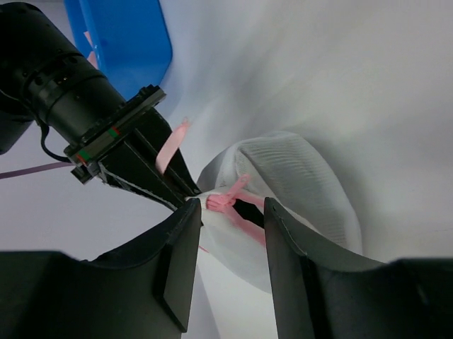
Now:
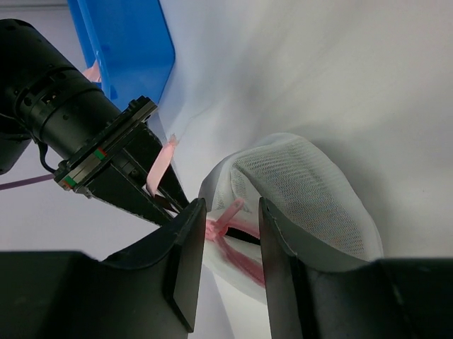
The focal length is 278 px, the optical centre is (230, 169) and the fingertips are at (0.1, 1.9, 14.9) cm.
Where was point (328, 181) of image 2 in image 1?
[320, 176]
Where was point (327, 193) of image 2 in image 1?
[318, 188]
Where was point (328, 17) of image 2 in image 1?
[326, 22]
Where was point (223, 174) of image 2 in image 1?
[227, 157]
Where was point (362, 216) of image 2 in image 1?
[347, 211]
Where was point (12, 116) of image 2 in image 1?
[17, 98]
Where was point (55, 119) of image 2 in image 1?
[64, 101]
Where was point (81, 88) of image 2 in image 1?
[89, 74]
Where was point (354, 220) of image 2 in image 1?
[342, 215]
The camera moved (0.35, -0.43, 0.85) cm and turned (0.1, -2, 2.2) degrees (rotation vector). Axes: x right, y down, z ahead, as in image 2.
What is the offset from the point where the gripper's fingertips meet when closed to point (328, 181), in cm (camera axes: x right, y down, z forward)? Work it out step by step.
Match in image 1: (320, 176)
Lens distortion: small
With the camera's turn undone = (320, 176) rotated by (-0.1, 2, -2.2) degrees = (331, 173)
Parallax in y = 173 - 181 = -8 px, too small to triangulate
Depth ≈ 18.3 cm
Right of the camera = (x - centre x) × depth / focal length = (328 - 230) × 18.3 / 278 = 6.5 cm
Down from the camera = (y - centre y) × depth / focal length = (181 - 169) × 18.3 / 278 = 0.8 cm
From the fingertips = (right, down, depth) - fingertips = (6.5, 0.8, 18.3) - (0.1, 1.9, 14.9) = (6.4, -1.1, 3.4) cm
Between the fingers? no
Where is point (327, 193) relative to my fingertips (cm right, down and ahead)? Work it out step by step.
Match in image 1: (318, 188)
Lens distortion: small
With the camera's turn undone = (318, 188) rotated by (-0.1, 2, -2.2) degrees = (329, 185)
Parallax in y = 185 - 193 = -8 px, too small to triangulate
Depth ≈ 18.0 cm
Right of the camera = (x - centre x) × depth / focal length = (327 - 230) × 18.0 / 278 = 6.3 cm
Down from the camera = (y - centre y) × depth / focal length = (193 - 169) × 18.0 / 278 = 1.6 cm
From the fingertips = (right, down, depth) - fingertips = (6.3, 1.6, 18.0) - (0.1, 1.9, 14.9) = (6.2, -0.3, 3.1) cm
Between the fingers? no
